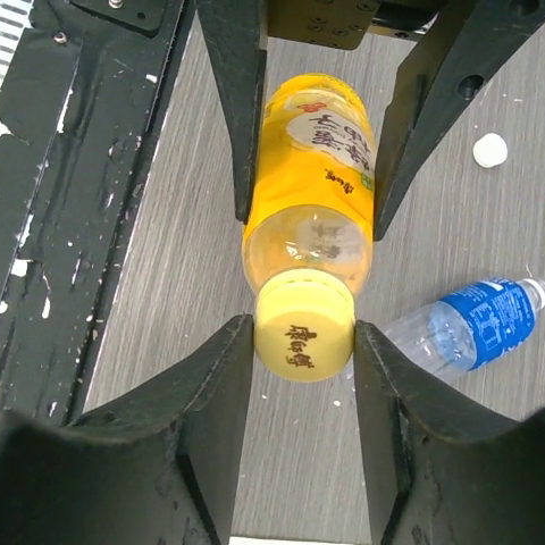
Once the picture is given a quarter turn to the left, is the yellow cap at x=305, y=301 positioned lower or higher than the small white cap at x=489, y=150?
lower
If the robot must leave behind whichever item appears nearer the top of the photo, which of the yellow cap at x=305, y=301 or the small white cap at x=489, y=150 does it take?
the yellow cap
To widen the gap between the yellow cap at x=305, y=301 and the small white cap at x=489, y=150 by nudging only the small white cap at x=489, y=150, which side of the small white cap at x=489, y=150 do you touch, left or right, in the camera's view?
left
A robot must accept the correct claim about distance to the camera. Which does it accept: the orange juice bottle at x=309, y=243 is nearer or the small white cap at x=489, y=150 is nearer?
the orange juice bottle is nearer
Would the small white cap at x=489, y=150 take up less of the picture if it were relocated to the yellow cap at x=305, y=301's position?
no
